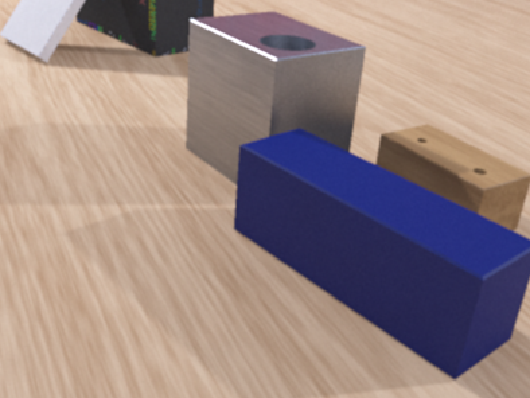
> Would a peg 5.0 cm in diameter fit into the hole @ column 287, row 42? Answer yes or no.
No.
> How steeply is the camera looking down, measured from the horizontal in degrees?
28 deg.
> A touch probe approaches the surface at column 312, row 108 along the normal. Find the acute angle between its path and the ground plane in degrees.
0 deg.
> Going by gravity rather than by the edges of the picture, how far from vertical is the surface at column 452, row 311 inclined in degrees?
0 deg.
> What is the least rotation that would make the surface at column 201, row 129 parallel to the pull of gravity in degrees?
0 deg.
